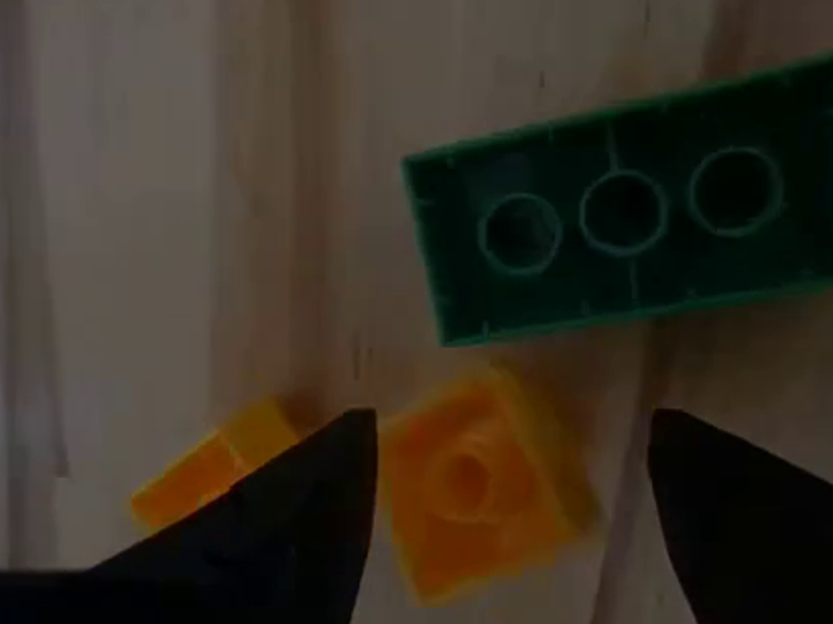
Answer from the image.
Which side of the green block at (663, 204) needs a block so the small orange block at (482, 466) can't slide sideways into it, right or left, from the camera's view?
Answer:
Left.
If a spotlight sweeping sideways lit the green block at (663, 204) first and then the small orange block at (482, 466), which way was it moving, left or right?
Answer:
Left.
